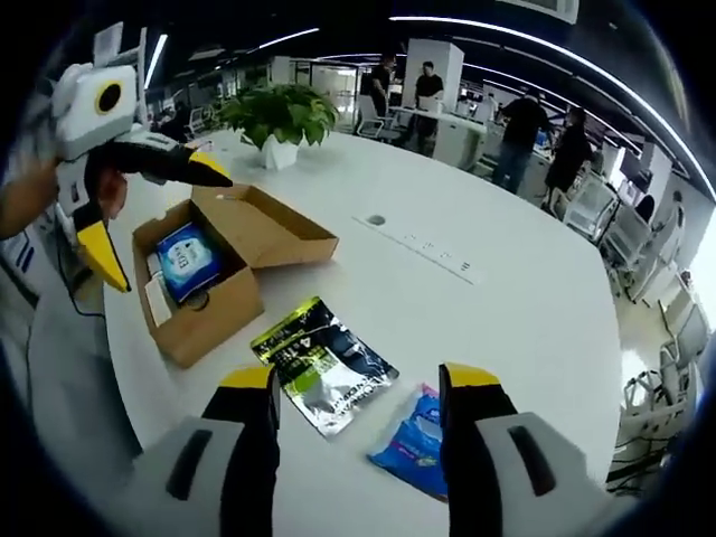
Determine whether the blue tissue pack @ (x=414, y=443) is positioned farther from the camera than point (x=524, y=391). No.
Relative to the camera, is the desk @ (x=503, y=301) farther off than the green-and-black foil pouch @ (x=324, y=366)? Yes.
Of point (x=356, y=170) and point (x=169, y=276), which lies nearer to the camera? Reply in plain English. Point (x=169, y=276) is in front.
Tell me how much more distant point (x=543, y=246) is than point (x=286, y=248). (Unit: centimetres) Reply in plain English. 21.9 cm behind.
please estimate depth for point (x=432, y=276)
(Unit: centimetres) Reply in plain English. 39.4 cm.
Need depth of point (x=354, y=242) from the camera. (Unit: centimetres) Reply in plain English. Looks like 44.9 cm.
